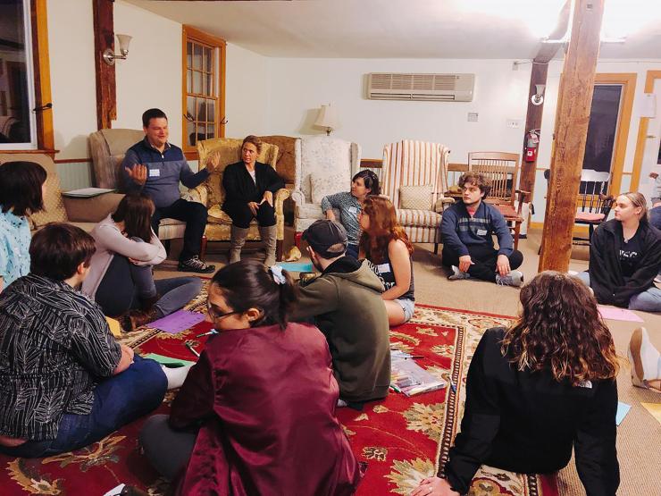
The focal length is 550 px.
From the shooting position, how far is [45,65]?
13.6 ft

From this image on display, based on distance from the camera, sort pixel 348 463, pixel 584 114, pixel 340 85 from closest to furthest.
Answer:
pixel 348 463
pixel 584 114
pixel 340 85

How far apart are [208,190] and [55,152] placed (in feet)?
4.02

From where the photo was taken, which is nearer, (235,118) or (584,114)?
(584,114)

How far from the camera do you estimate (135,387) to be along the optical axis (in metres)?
1.97

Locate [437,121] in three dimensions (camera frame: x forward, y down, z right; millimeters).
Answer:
(7473, -1712, 1441)

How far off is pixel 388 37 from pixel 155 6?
2.47 m

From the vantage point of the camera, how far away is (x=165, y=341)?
283cm

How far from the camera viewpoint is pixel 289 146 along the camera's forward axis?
680 cm

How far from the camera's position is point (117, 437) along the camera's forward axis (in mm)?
1980

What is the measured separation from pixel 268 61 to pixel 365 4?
3409 mm

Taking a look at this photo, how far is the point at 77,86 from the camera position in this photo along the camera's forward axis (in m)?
4.52

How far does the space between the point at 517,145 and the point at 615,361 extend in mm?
6204

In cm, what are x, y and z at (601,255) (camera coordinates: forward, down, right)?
(381, 5, 187)

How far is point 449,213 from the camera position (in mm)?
4562

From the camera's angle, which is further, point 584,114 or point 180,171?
point 180,171

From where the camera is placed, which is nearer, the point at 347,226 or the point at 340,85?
the point at 347,226

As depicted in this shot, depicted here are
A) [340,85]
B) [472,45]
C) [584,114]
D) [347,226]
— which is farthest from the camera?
[340,85]

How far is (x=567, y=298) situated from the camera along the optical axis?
1.49 metres

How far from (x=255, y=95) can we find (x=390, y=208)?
528 centimetres

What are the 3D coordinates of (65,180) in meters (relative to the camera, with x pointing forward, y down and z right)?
(4.52, -0.55, -2.16)

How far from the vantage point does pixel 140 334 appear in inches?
114

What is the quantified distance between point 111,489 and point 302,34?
5433 millimetres
